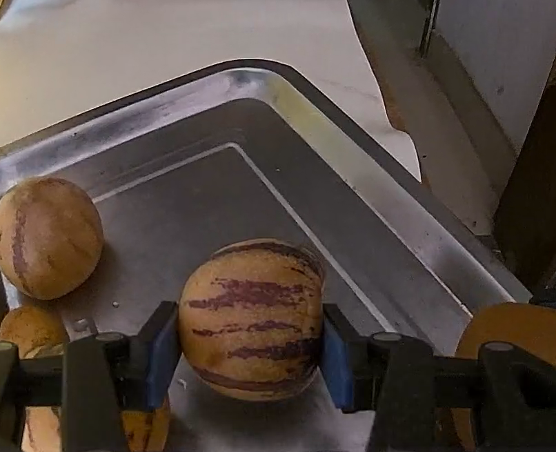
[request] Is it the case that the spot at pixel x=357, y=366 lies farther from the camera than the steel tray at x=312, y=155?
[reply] no
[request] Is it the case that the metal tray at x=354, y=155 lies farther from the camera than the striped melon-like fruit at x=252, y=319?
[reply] yes
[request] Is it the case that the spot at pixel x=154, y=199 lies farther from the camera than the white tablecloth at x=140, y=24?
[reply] no
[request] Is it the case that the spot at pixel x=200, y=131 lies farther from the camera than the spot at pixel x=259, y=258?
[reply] yes
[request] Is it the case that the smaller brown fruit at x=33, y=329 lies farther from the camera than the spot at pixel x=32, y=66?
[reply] no
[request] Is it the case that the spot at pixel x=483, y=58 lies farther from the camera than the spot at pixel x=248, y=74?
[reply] yes
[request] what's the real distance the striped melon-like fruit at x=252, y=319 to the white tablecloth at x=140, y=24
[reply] Estimated: 0.313 m.
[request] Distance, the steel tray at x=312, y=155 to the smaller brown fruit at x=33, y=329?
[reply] About 0.157 m.
